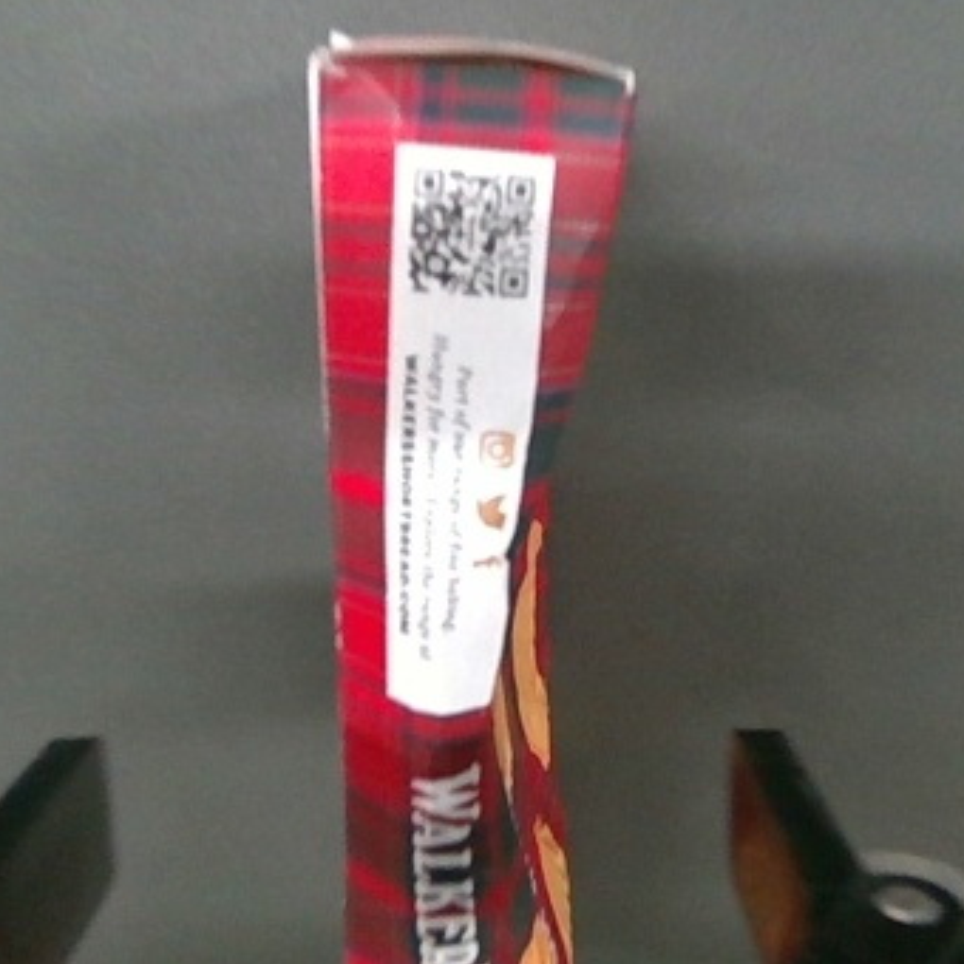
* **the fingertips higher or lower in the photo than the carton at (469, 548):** lower
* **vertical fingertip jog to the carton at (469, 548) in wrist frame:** up: 0.04 meters
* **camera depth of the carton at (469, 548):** 0.14 meters
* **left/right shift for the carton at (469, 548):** right: 0.01 meters
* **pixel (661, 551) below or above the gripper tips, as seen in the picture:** above
